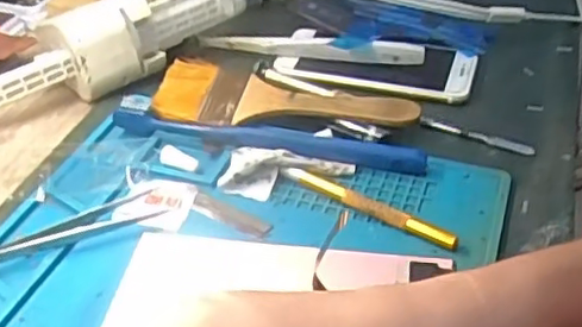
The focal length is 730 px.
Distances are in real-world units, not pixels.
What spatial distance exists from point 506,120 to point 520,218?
0.097 metres

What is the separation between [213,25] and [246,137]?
129 millimetres

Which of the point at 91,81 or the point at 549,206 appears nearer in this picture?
the point at 549,206

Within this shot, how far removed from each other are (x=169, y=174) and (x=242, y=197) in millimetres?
46

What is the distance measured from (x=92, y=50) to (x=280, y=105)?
0.398 feet

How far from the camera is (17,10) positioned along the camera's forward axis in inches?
22.49

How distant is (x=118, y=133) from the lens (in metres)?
0.448

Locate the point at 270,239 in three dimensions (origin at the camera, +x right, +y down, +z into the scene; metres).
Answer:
(-0.010, 0.040, 0.377)

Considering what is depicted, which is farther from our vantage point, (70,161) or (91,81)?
(91,81)

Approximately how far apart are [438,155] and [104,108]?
21.4 centimetres

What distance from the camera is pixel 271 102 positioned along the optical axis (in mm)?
459

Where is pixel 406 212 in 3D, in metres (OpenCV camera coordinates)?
(0.063, 0.027, 0.397)

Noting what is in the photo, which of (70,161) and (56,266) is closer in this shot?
(56,266)

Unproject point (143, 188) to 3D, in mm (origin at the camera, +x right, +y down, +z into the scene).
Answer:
(-80, 15, 401)

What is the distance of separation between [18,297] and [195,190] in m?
0.110

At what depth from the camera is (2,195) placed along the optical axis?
42.2 centimetres

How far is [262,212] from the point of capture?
1.293ft

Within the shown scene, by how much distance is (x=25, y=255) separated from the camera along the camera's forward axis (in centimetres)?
36.1

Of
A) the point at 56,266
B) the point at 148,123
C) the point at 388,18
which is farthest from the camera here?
the point at 388,18

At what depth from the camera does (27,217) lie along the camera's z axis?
0.396 metres

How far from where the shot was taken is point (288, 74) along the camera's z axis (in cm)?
50.7

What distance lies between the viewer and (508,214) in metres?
0.393

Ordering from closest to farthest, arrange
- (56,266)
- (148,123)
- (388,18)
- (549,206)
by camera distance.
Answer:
(56,266), (549,206), (148,123), (388,18)
